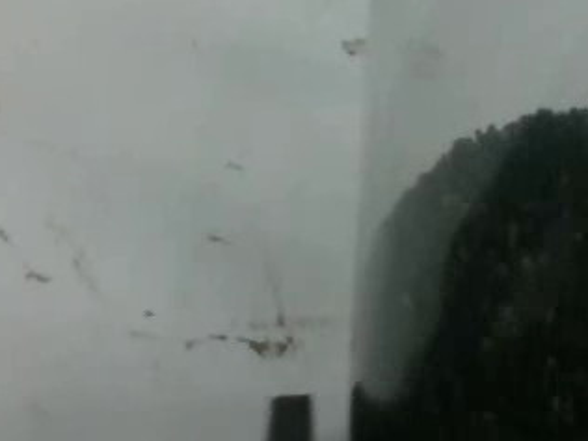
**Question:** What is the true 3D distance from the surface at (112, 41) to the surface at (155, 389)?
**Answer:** about 110 mm

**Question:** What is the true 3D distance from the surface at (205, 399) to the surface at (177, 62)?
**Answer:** about 103 mm

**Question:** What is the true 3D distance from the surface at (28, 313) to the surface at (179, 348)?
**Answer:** about 33 mm

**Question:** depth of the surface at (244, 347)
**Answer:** about 234 mm

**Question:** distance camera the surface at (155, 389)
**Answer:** about 227 mm

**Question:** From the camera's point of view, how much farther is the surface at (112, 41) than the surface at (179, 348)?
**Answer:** about 65 mm

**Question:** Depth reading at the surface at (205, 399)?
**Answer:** about 226 mm

